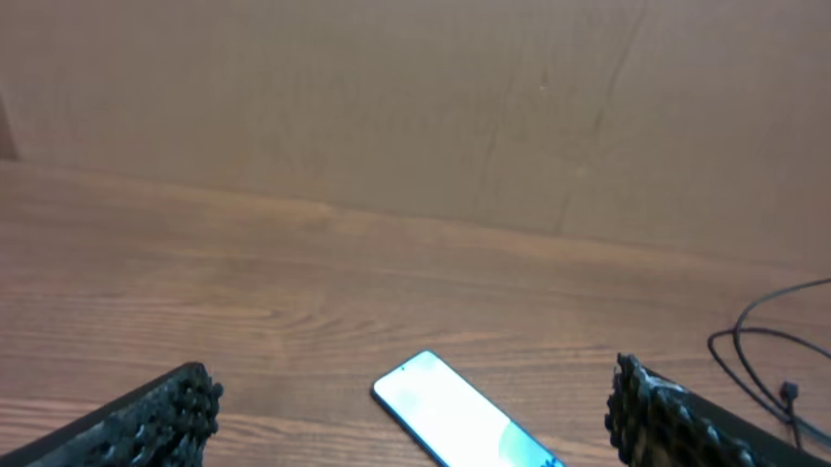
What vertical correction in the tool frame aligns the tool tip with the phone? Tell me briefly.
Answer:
Offset is 22.0 centimeters down.
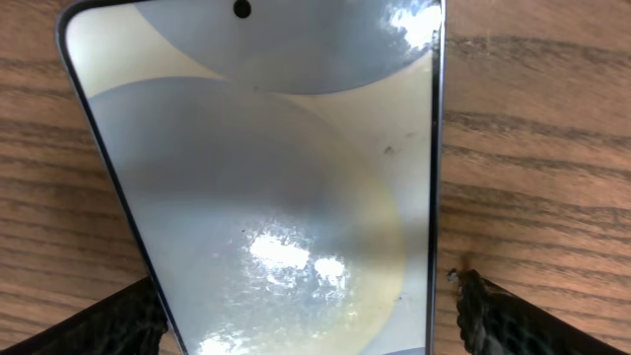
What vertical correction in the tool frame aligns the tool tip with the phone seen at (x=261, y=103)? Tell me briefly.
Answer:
Offset is 5.5 centimeters up.
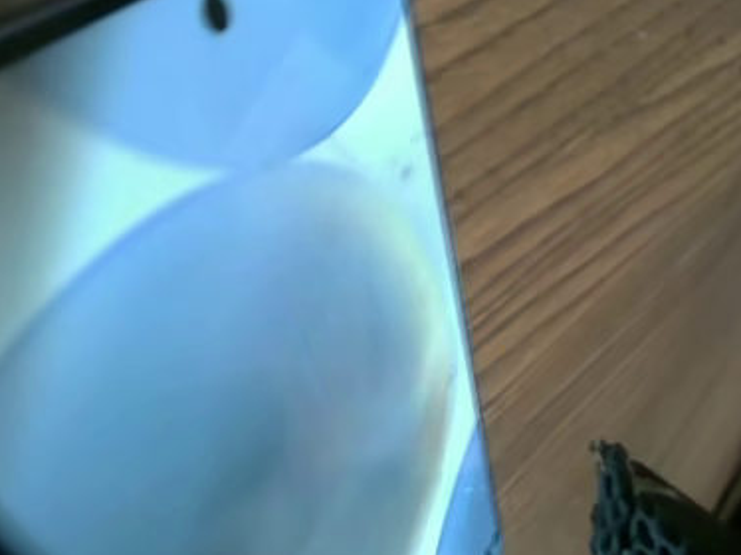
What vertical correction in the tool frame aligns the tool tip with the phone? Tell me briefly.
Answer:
Offset is 3.5 centimeters up.
